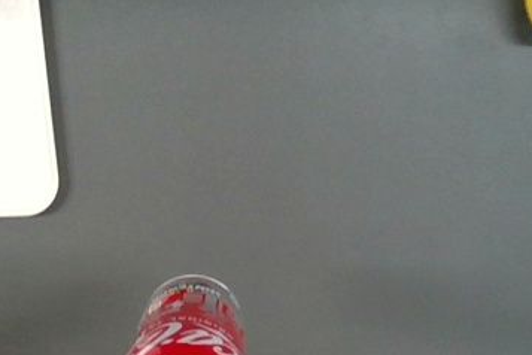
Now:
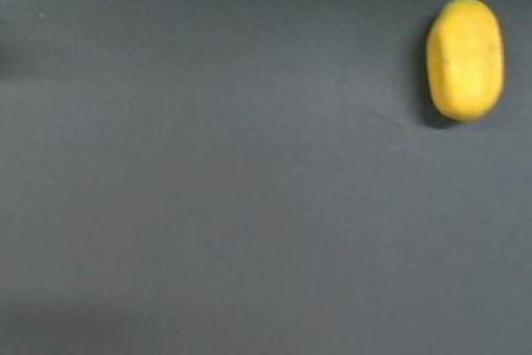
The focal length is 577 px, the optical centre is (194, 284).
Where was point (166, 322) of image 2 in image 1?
[285, 252]
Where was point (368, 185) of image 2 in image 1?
[468, 106]
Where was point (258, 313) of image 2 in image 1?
[369, 235]
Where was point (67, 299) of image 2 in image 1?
[192, 239]
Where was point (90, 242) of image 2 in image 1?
[210, 184]
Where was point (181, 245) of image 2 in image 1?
[296, 179]
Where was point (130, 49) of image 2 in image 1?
out of view
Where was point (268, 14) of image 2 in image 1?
out of view
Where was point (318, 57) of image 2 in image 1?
out of view
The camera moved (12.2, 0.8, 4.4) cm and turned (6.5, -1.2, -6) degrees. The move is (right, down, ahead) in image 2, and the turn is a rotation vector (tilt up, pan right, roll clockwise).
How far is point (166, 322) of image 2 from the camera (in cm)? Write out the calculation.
In image 1: (285, 252)
Lens distortion: small
Without the rotation = (285, 252) rotated by (-6.5, 1.2, 6) degrees = (297, 328)
Disparity in x = 297 - 166 = 131 px
Pixels from centre = 297 - 194 = 103 px
Depth = (focal length * move right - pixels from centre * move ahead) / disparity = (577 * 12.2 - 103 * 4.4) / 131 = (7039.4 - 453.2) / 131 = 6586.2 / 131 = 50.3 cm
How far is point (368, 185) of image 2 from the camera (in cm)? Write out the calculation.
In image 1: (468, 106)
Lens distortion: small
Without the rotation = (468, 106) rotated by (-6.5, 1.2, 6) degrees = (489, 203)
Disparity in x = 489 - 368 = 121 px
Pixels from centre = 489 - 194 = 295 px
Depth = (focal length * move right - pixels from centre * move ahead) / disparity = (577 * 12.2 - 295 * 4.4) / 121 = (7039.4 - 1298) / 121 = 5741.4 / 121 = 47.4 cm
